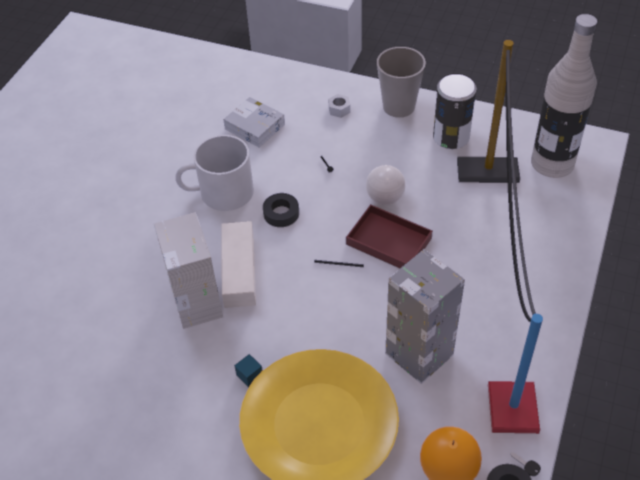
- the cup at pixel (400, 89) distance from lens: 1.59 metres
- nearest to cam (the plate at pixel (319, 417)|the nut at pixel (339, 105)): The plate
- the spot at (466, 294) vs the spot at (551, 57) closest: The spot at (466, 294)
